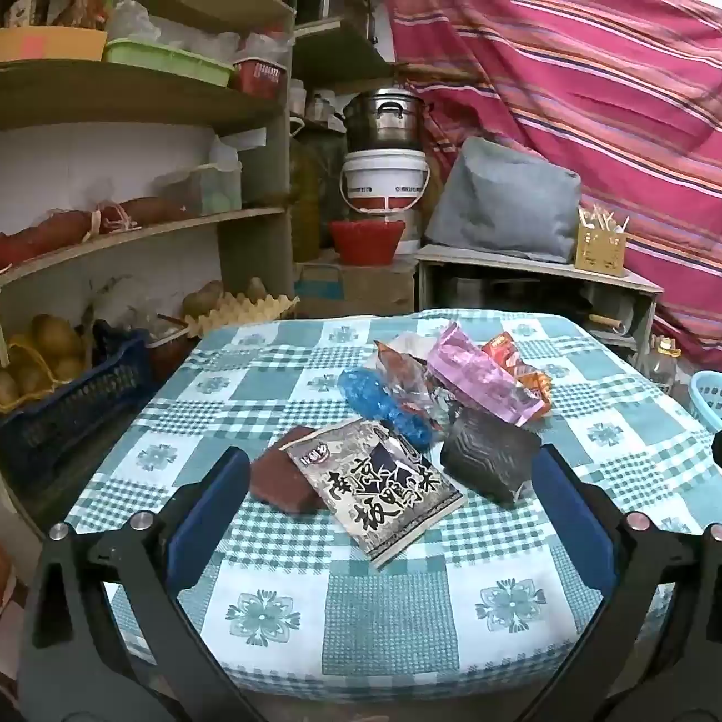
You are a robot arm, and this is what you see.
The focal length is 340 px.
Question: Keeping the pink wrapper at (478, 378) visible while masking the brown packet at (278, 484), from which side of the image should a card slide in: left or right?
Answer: Left.

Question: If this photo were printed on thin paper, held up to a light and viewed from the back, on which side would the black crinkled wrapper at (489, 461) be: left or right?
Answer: Left.

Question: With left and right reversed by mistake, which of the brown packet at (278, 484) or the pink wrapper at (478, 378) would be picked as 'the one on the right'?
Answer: The brown packet.

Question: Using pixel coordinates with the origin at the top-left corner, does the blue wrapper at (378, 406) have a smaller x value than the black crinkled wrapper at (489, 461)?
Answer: Yes.

